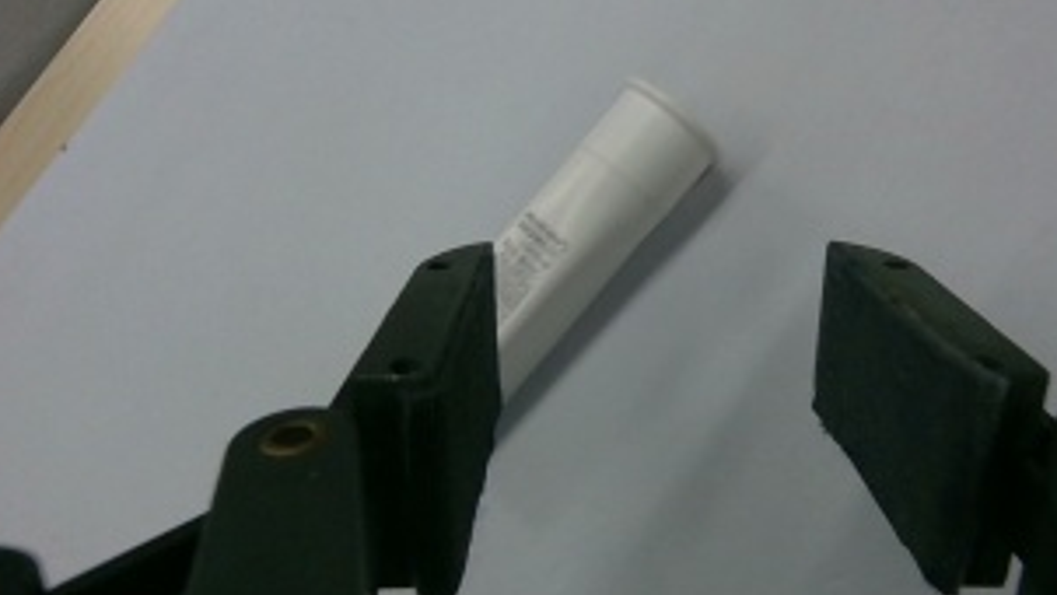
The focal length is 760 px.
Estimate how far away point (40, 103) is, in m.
0.338
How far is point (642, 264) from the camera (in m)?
0.170
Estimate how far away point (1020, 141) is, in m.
0.147
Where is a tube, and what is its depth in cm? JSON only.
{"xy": [600, 204], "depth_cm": 15.5}
